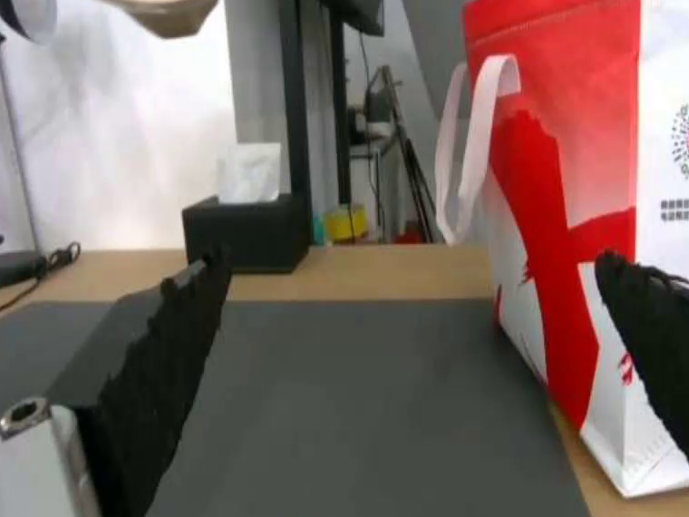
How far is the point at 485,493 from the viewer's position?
32.6 cm

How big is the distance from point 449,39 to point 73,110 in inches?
54.10

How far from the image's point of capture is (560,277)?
329mm

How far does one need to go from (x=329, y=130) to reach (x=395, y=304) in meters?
0.954

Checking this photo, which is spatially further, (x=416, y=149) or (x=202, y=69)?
(x=416, y=149)

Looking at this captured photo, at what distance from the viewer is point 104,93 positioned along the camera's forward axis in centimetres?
98.8

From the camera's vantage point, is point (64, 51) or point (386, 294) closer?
point (386, 294)

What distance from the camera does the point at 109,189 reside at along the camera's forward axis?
3.373 ft

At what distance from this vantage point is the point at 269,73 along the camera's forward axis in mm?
1088

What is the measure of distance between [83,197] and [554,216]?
104.2 cm

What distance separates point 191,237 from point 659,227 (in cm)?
72.9

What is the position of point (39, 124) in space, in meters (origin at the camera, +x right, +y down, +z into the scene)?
(-0.678, -0.224, 1.033)

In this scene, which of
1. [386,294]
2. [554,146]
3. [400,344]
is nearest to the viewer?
[554,146]

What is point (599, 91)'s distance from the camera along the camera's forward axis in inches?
11.43

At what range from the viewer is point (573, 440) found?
364mm

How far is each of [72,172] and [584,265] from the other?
108.4cm

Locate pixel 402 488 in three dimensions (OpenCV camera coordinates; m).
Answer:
(0.045, 0.135, 0.339)

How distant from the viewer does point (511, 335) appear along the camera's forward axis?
440 mm

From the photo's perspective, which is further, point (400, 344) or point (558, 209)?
point (400, 344)

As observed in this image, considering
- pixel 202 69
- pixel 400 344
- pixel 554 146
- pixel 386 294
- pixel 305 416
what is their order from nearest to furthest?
pixel 554 146, pixel 305 416, pixel 400 344, pixel 386 294, pixel 202 69

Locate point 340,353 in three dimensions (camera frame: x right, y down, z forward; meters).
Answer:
(-0.004, 0.086, 0.530)

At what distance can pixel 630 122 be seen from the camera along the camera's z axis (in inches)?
11.02

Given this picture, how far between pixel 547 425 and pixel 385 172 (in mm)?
1987
